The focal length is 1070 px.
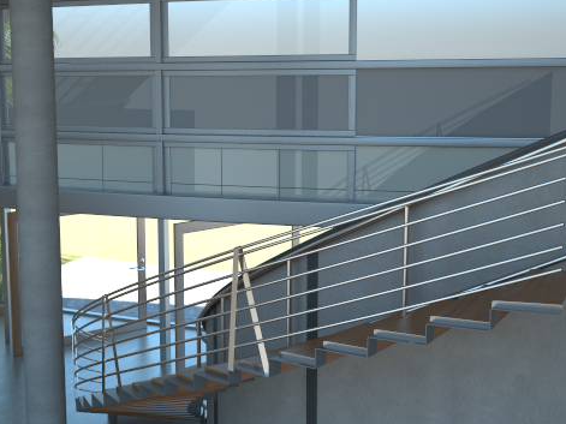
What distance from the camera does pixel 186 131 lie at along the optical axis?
13.2 m

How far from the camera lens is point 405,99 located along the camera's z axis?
12395 millimetres

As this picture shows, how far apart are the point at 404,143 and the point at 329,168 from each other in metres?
0.93

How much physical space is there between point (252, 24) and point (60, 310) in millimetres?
4686

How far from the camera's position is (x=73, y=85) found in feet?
45.2

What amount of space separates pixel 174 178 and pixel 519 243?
7037mm

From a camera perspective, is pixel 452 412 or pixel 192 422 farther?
pixel 192 422

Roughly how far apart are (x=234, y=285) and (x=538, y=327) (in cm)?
199

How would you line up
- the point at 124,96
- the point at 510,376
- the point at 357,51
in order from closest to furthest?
1. the point at 510,376
2. the point at 357,51
3. the point at 124,96

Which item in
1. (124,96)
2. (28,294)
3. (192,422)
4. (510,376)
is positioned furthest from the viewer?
(124,96)

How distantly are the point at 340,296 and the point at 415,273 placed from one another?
0.68 meters

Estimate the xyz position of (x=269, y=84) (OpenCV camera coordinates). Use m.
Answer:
(-0.17, -1.52, 12.82)

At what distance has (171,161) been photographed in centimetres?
1338

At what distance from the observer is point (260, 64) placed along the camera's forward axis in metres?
12.8

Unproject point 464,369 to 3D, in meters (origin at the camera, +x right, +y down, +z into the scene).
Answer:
(1.21, 1.06, 7.29)

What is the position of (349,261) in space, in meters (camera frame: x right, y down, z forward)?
(0.37, 0.28, 6.16)

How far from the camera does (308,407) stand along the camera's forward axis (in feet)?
26.9

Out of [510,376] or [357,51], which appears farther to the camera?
[357,51]

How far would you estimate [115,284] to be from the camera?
15.2m

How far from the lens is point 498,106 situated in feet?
39.9

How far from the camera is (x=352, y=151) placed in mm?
12611

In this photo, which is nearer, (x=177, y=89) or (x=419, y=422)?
(x=419, y=422)

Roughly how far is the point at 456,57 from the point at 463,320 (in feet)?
21.9
